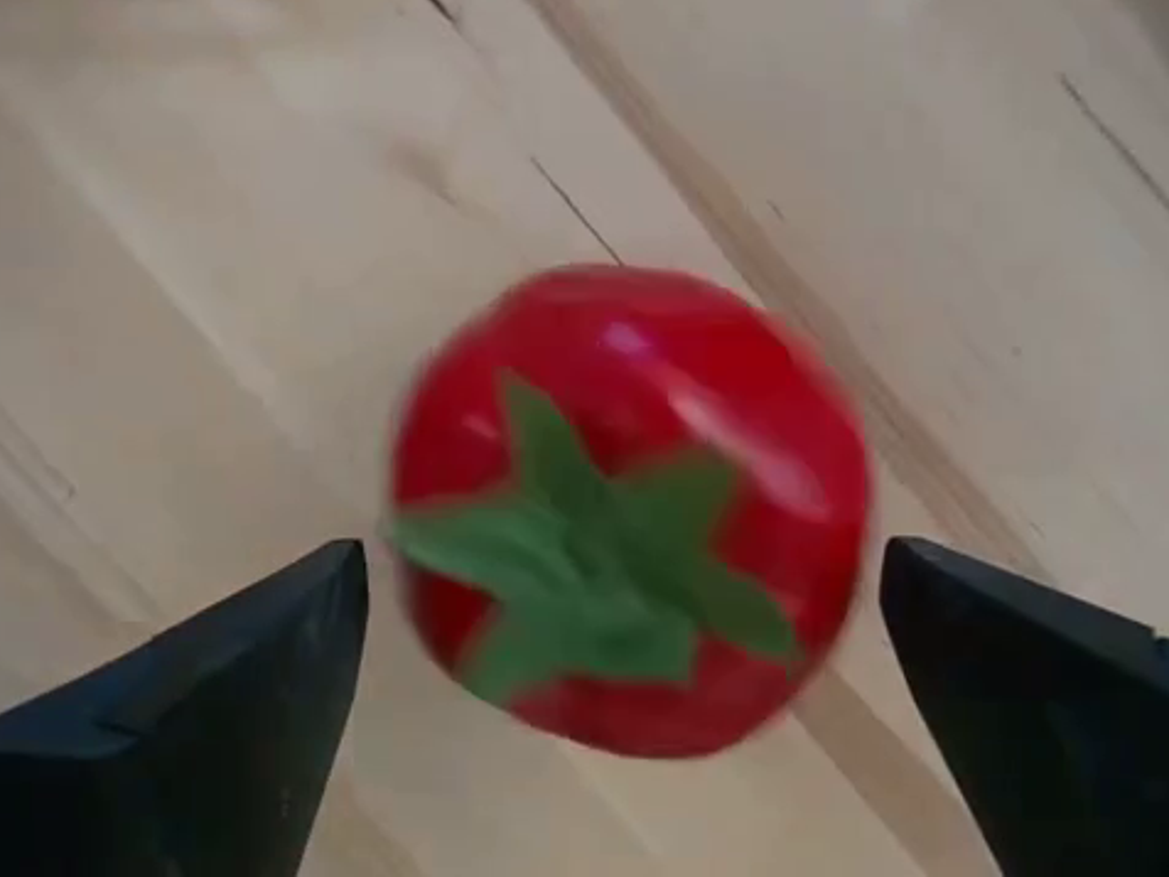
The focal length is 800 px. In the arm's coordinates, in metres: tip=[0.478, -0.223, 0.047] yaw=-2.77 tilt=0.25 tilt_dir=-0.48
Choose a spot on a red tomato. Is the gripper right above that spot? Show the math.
Red tomato: pixel (625, 512)
Going straight down, the gripper lands at: (642, 570)
Error right in the picture: about -0.001 m
Error up in the picture: about 0.013 m
Picture right, in the arm's axes = (cos(yaw), sin(yaw)) = (cos(-2.77), sin(-2.77)) = (-0.932, -0.363)
Picture up, in the arm's axes = (-sin(yaw), cos(yaw)) = (0.363, -0.932)
Move = error right * picture right + error up * picture up = -0.001 * (-0.932, -0.363) + 0.013 * (0.363, -0.932) = (0.006, -0.012) m
Goal = tip + move = (0.478, -0.223) + (0.006, -0.012) = (0.484, -0.235) m
Distance to move = sqrt(0.006^2 + (-0.012)^2) = 0.013 m
Lined up (within 0.02 m)? 0.013 < 0.02, so yes
